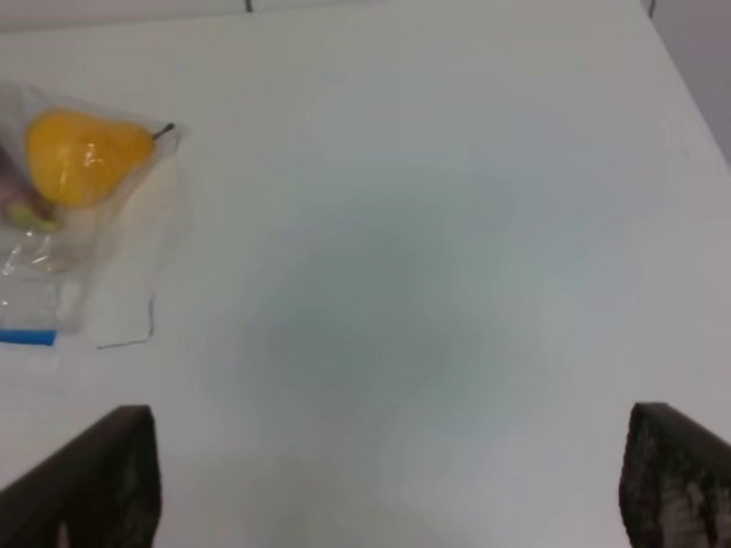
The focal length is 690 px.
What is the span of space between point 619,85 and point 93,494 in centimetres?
60.1

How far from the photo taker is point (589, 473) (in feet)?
1.278

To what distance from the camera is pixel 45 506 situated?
94 millimetres

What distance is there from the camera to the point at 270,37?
0.682 metres

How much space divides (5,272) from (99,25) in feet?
1.071

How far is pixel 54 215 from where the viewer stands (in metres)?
0.529

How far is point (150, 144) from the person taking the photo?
557 millimetres

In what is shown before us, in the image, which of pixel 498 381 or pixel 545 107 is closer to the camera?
pixel 498 381

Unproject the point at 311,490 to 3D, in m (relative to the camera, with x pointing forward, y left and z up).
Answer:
(0.390, 0.032, -0.120)

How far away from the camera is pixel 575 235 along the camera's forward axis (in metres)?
0.502

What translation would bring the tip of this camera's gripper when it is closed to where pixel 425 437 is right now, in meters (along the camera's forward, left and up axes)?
(0.287, -0.031, -0.065)

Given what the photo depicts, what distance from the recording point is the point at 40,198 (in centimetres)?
53.7

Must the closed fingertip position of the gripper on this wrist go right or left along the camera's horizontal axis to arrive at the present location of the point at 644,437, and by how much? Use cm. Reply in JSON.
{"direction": "right", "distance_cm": 4.5}

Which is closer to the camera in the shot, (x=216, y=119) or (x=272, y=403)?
(x=272, y=403)

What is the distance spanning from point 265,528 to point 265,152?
1.015ft

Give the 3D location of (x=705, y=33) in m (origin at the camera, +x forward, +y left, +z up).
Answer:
(0.708, -0.340, 0.243)

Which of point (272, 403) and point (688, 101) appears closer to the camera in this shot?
point (272, 403)

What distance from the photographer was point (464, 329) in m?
0.454

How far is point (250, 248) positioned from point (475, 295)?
166 millimetres

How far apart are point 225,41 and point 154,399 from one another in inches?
15.42

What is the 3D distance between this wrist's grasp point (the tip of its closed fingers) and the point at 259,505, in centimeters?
28.9

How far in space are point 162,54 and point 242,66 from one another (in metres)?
0.083

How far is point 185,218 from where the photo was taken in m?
0.529

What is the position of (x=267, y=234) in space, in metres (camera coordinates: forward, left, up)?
(0.515, 0.074, 0.030)

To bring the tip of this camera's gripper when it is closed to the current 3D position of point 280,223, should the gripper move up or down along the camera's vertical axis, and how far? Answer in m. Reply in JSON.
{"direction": "up", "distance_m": 0.069}
